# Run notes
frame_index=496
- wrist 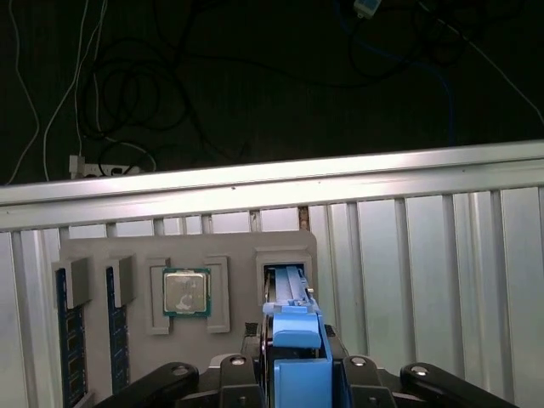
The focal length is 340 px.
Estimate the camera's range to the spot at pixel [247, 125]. Maybe 111.2 centimetres.
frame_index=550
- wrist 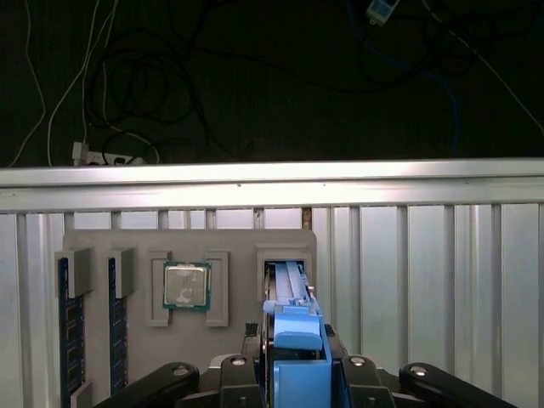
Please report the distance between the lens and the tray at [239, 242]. Approximately 27.6 centimetres.
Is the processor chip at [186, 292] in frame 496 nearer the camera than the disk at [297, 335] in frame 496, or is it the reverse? Should be the disk.
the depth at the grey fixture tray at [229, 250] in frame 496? Close to 27.2 centimetres.
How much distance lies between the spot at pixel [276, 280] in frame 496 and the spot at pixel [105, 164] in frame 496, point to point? 108.3 centimetres or so.
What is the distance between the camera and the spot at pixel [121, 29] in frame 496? The depth is 111.4 centimetres.
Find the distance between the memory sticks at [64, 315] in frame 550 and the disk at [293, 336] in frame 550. About 21.6 centimetres, straight-line.
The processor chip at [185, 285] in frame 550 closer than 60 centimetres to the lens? yep
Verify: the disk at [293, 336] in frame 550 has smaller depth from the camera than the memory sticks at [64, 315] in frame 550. yep
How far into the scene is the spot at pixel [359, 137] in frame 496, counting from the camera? The spot at pixel [359, 137] in frame 496 sits about 111.6 centimetres away.
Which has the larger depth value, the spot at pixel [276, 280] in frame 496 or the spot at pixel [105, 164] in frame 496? The spot at pixel [105, 164] in frame 496.
